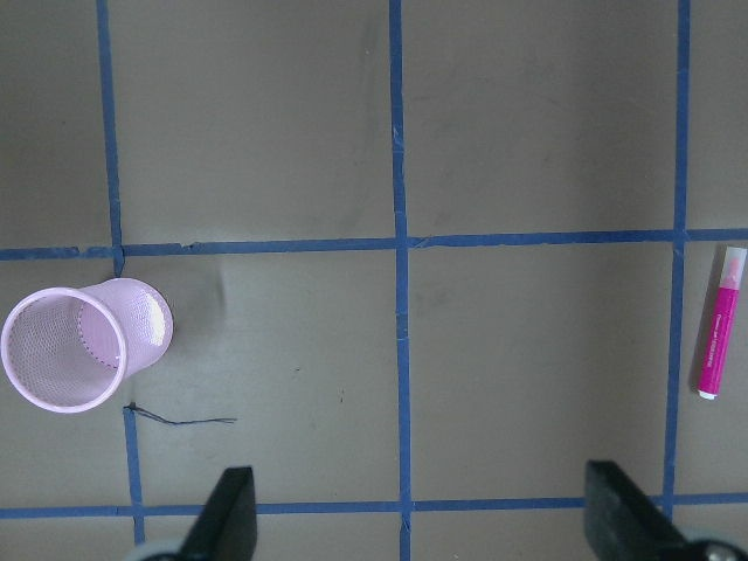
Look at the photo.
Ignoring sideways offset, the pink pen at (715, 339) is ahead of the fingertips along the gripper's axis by 309 millimeters.
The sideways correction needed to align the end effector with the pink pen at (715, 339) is 278 millimeters right.
